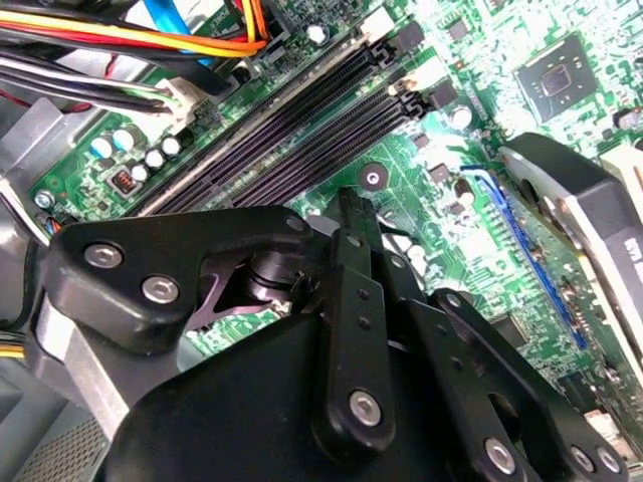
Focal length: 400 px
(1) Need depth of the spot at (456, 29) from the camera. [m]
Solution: Somewhere near 0.132 meters.
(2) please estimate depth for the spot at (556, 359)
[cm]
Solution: Looks like 20.0 centimeters.
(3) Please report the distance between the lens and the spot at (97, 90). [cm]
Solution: Approximately 10.6 centimeters.
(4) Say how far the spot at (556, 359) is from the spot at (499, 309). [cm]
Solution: Looks like 4.7 centimeters.
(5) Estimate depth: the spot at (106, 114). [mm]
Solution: The depth is 154 millimeters.
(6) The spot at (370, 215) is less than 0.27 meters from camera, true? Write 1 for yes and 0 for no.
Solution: 1
